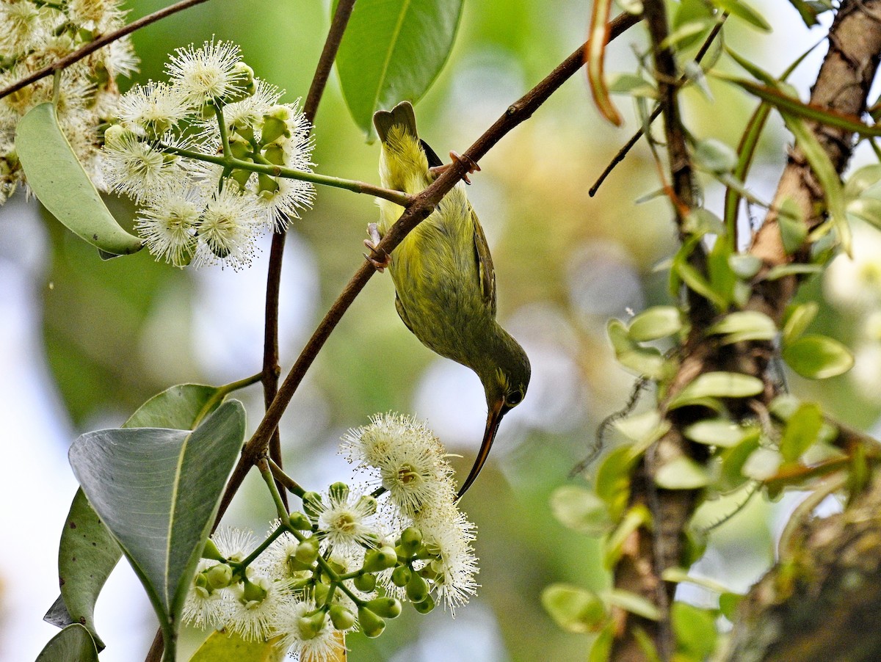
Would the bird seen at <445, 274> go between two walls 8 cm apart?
yep
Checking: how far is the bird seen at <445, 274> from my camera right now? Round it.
0.48 m
